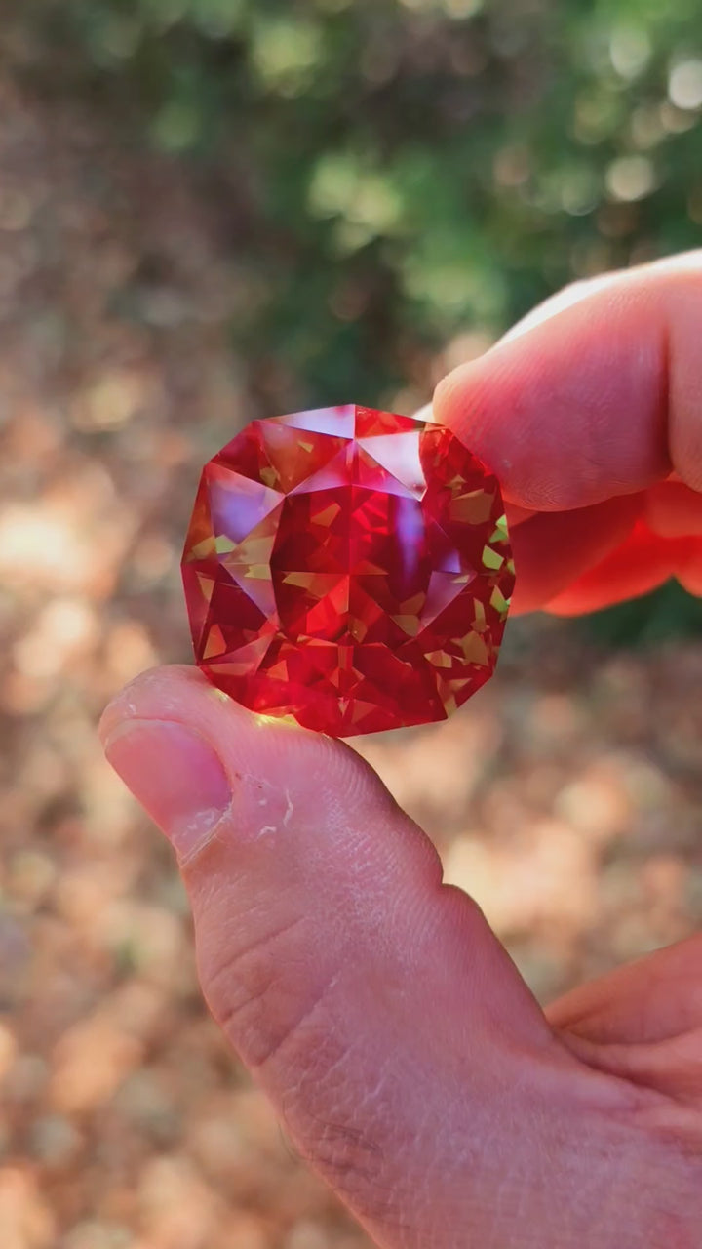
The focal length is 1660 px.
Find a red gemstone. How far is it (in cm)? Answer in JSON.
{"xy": [347, 570], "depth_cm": 14.9}
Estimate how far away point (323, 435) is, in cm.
15.1
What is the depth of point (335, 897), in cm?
14.9
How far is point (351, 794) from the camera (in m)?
0.153
